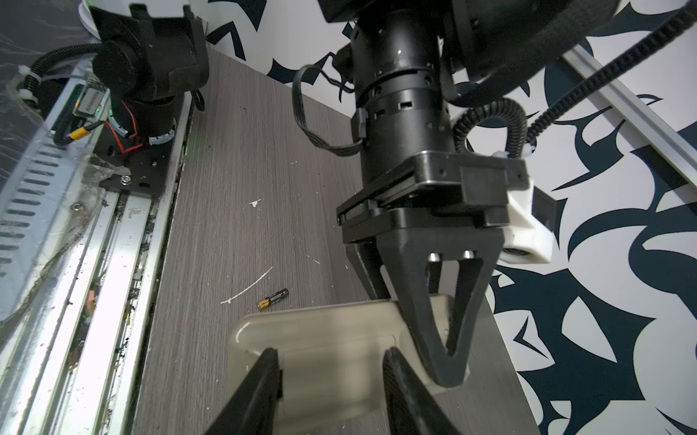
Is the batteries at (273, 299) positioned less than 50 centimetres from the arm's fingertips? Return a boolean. true
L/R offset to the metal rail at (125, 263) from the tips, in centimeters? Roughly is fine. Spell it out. left twenty-one centimetres
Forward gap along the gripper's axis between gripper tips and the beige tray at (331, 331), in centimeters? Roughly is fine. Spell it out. two centimetres
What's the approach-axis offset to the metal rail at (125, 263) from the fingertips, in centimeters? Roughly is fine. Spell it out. fifteen centimetres
